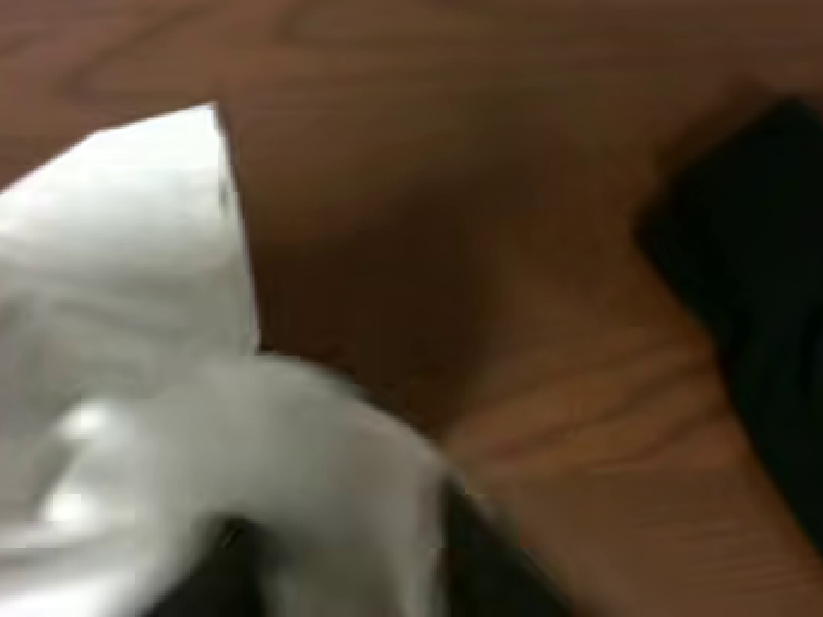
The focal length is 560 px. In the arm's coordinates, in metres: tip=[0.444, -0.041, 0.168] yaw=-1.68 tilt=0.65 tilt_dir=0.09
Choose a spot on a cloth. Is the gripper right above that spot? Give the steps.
Cloth: pixel (772, 239)
Spot straight below the gripper: (405, 454)
Error right in the picture: about 0.155 m
Error up in the picture: about 0.089 m
Picture right, in the arm's axes = (cos(yaw), sin(yaw)) = (cos(-1.68), sin(-1.68)) = (-0.109, -0.994)
Picture up, in the arm's axes = (-sin(yaw), cos(yaw)) = (0.994, -0.109)
Move = error right * picture right + error up * picture up = 0.155 * (-0.109, -0.994) + 0.089 * (0.994, -0.109) = (0.072, -0.164) m
Target = tip + move = (0.444, -0.041) + (0.072, -0.164) = (0.516, -0.205) m
Length of the move = sqrt(0.072^2 + (-0.164)^2) = 0.179 m
Lined up (within 0.02 m)? 0.179 >= 0.02, so no
